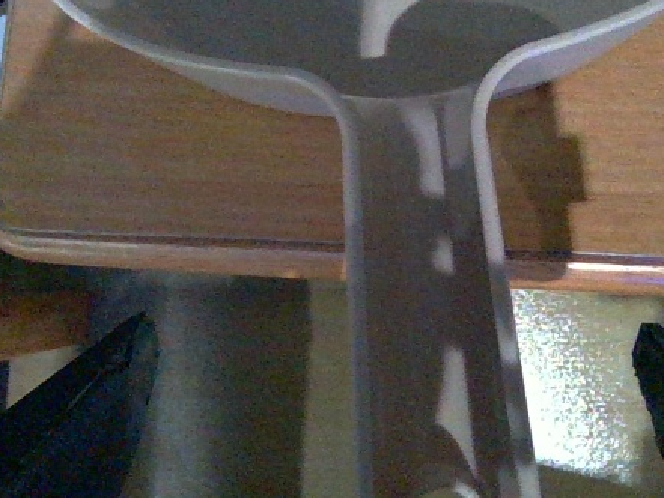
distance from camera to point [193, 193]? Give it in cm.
roughly 19.6 centimetres
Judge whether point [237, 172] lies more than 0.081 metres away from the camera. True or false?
true
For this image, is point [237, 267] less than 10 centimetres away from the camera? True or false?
false
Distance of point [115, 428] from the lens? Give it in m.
roughly 0.087 metres
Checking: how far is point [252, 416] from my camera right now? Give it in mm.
roughly 691 millimetres
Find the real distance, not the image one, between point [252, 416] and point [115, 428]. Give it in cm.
roughly 62.9 centimetres
